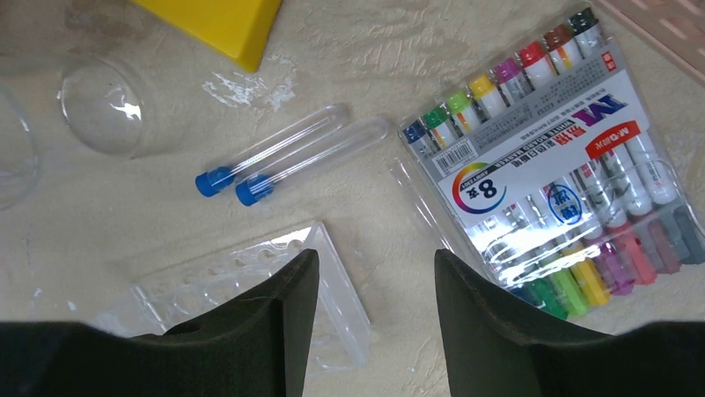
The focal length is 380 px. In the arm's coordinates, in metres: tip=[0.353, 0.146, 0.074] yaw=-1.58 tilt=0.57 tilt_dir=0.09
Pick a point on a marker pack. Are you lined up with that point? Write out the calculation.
Marker pack: pixel (545, 167)
Going straight down, the gripper lands at: (384, 209)
Error right in the image ≈ 0.076 m
Error up in the image ≈ 0.028 m
Image right, in the arm's axes = (cos(yaw), sin(yaw)) = (cos(-1.58), sin(-1.58)) = (-0.009, -1.000)
Image up, in the arm's axes = (-sin(yaw), cos(yaw)) = (1.000, -0.009)
Move = error right · image right + error up · image up = 0.076 · (-0.009, -1.000) + 0.028 · (1.000, -0.009) = (0.027, -0.076) m
Goal = tip + move = (0.353, 0.146) + (0.027, -0.076) = (0.380, 0.070) m
Length of the move = √(0.027² + (-0.076)²) = 0.081 m
Lined up (within 0.02 m)? 0.081 ≥ 0.02, so no
